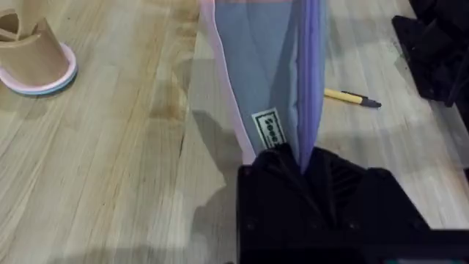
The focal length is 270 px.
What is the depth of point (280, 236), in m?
0.099
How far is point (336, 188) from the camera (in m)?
0.125
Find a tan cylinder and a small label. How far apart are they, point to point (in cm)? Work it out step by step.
Tan cylinder: at (33, 59), depth ≈ 27.6 cm
Small label: at (269, 129), depth ≈ 17.5 cm
Offset across the image ≈ 24.2 cm
Depth offset = 27.6 − 17.5 = 10.1 cm
Total distance = √(offset across the image² + depth offset²) = √(24.2² + 10.1²) = 26.2 cm
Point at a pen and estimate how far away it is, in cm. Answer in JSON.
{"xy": [354, 98], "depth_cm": 40.5}
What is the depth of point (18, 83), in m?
0.298
